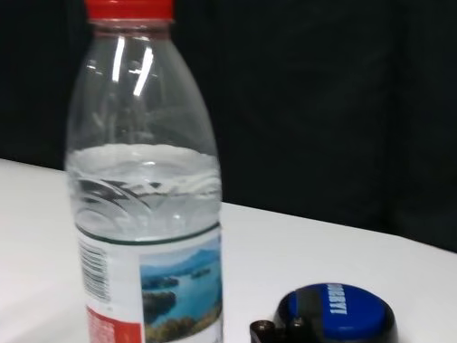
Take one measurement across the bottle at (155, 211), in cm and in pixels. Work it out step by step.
Physical size ≈ 5.8 cm
Endpoints: (72, 212), (219, 211)
Size in pixels = sqrt((219 - 72)^2 + (212 - 211)^2) = 147 px
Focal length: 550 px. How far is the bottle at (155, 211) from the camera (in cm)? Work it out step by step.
Distance from the camera = focal length * physical size / size in pixels = 550 * 5.8 / 147 = 21.7 cm
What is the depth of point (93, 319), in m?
0.237
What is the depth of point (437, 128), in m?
0.533
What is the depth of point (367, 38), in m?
0.539
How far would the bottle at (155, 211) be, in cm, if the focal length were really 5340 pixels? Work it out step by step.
Distance from the camera = focal length * physical size / size in pixels = 5340 * 5.8 / 147 = 210.7 cm
